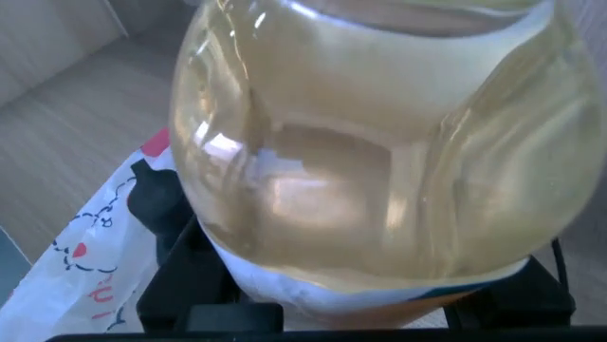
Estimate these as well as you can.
Query: How far off is the bag @ (x=91, y=260) from whoever took this picture (millimeters)?
Result: 176 millimeters
Query: How far off is the point at (x=100, y=233) from whoever took this picture (millimeters)?
Result: 186 millimeters
Query: How far off is the point at (x=61, y=308) from whoever took this picture (millimeters)?
Result: 165 millimeters
Query: How far off is the point at (x=176, y=294) from whoever took this picture (millimeters)?
Result: 71 millimeters
Query: How far off is the point at (x=160, y=216) from whoever took this picture (millimeters)?
Result: 163 millimeters
Query: How far off is the point at (x=52, y=28) from whoever took this picture (millimeters)?
Result: 509 millimeters
Query: Determine whether the point at (x=133, y=218) is positioned at a distance of less than 300 millimeters from the camera. Return a boolean.
Result: true
Query: The bag @ (x=91, y=260) is how far from the point at (x=61, y=308) (millimeters)?
Result: 27 millimeters
